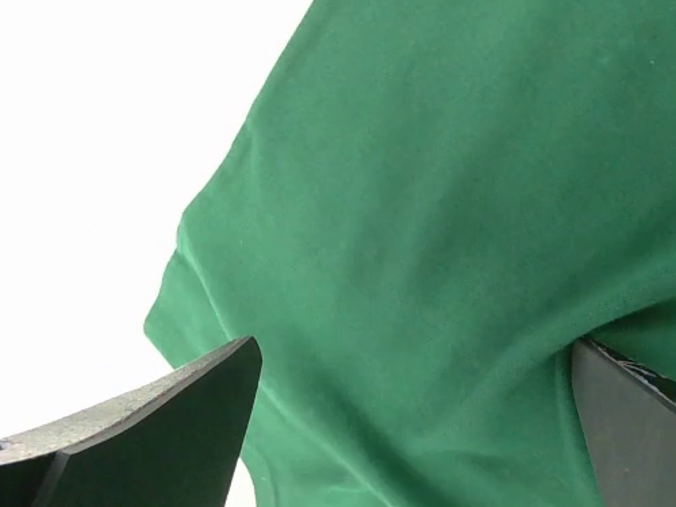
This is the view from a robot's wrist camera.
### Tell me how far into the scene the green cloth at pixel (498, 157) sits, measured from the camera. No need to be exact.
About 6in.

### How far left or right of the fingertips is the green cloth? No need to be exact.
Best guess: 1in right.

